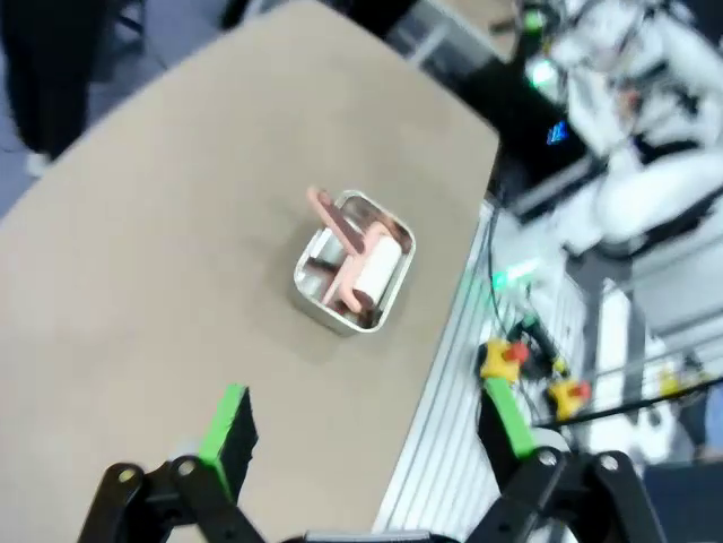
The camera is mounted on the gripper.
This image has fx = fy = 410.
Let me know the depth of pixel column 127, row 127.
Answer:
approx. 485 millimeters
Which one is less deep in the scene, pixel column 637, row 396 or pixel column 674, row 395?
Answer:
pixel column 674, row 395
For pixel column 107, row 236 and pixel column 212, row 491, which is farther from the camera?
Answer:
pixel column 107, row 236
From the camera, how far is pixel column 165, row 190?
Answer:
approx. 484 millimeters
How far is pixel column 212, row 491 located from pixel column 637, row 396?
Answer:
approx. 1314 millimeters
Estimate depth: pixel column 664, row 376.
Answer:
approx. 1129 millimeters
